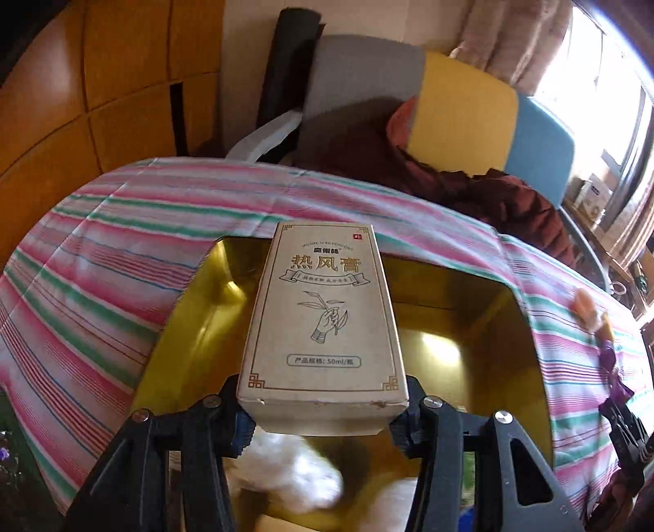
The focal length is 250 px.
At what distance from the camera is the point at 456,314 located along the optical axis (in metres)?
0.227

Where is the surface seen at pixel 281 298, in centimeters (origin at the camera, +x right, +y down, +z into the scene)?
(-1.5, 0.4, 9.0)

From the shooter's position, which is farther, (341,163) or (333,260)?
(341,163)

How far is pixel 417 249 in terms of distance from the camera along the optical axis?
280mm

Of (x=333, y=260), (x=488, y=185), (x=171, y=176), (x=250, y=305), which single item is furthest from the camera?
(x=488, y=185)

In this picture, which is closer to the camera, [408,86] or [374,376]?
[374,376]

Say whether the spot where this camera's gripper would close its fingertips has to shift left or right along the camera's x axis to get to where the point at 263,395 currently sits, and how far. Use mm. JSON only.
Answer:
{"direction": "left", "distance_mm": 17}

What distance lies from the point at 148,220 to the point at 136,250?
0.061m

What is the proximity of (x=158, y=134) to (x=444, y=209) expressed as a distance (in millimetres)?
939

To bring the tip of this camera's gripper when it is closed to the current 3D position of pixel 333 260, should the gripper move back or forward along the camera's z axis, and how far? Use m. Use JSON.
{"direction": "back", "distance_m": 0.027}

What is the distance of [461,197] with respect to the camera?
0.564m

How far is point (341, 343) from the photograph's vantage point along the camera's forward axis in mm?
79

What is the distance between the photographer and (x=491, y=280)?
7.49 inches

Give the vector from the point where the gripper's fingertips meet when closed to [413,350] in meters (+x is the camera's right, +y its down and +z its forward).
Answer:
(0.079, 0.020, 0.070)

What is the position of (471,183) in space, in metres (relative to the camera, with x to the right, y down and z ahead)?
(0.429, -0.293, 0.584)

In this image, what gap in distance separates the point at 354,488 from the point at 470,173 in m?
0.963

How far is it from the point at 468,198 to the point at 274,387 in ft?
2.285

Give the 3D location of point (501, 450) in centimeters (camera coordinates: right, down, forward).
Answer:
(5.2, 4.8, 4.7)

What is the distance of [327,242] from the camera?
112 mm

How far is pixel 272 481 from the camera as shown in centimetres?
10.4

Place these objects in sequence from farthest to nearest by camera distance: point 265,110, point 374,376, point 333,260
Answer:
point 265,110, point 333,260, point 374,376

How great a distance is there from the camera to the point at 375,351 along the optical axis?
79 mm

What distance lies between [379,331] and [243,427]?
5.8 centimetres

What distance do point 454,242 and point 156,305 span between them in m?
0.358

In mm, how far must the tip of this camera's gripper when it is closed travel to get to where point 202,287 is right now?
109

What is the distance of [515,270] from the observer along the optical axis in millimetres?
301

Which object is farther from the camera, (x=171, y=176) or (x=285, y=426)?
(x=171, y=176)
